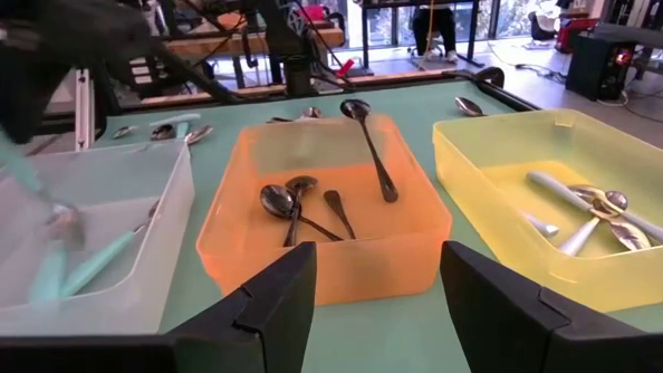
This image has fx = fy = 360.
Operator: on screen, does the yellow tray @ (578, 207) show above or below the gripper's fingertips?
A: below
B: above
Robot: B
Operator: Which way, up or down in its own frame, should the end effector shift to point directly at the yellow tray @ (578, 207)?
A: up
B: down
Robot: B
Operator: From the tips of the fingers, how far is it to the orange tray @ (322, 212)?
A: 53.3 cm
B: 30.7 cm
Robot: B
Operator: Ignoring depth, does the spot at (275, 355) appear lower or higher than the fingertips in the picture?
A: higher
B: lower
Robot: B
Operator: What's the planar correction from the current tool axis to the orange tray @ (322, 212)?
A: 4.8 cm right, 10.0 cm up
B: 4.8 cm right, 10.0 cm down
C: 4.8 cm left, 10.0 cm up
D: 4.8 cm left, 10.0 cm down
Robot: D
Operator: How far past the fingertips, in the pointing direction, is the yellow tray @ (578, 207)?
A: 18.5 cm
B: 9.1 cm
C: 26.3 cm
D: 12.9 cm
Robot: C
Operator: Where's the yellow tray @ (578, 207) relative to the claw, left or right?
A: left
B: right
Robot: B
